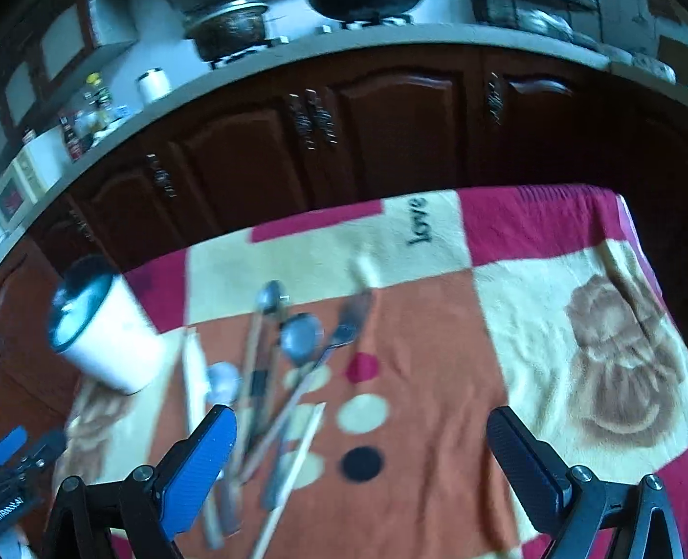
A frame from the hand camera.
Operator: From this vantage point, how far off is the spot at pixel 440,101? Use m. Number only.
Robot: 0.584
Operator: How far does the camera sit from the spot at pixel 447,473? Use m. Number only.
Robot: 0.169
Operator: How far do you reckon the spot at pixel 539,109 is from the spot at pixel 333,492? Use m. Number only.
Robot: 0.860
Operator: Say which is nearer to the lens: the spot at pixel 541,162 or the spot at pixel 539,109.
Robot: spot at pixel 539,109
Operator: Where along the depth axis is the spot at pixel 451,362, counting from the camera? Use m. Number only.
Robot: 0.236
